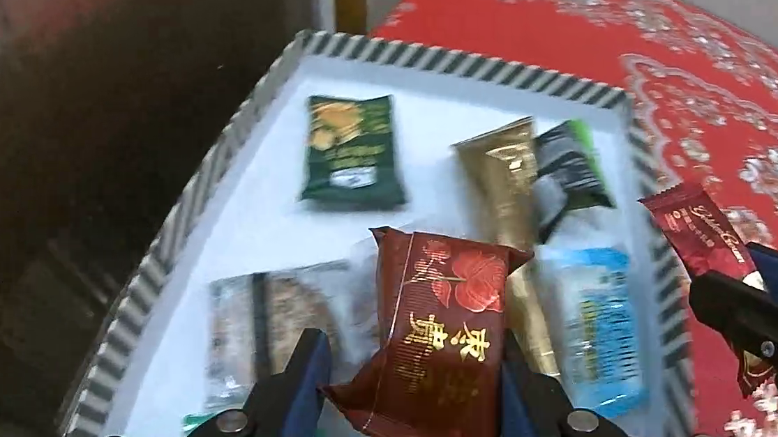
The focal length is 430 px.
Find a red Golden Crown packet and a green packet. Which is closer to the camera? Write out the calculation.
Red Golden Crown packet: pixel (425, 395), depth ≈ 9.9 cm
Green packet: pixel (351, 146), depth ≈ 23.0 cm
Compare the depths: 9.9 < 23.0
Closer to the camera: red Golden Crown packet
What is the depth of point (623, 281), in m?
0.175
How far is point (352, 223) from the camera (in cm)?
21.2
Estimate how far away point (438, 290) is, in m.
0.109
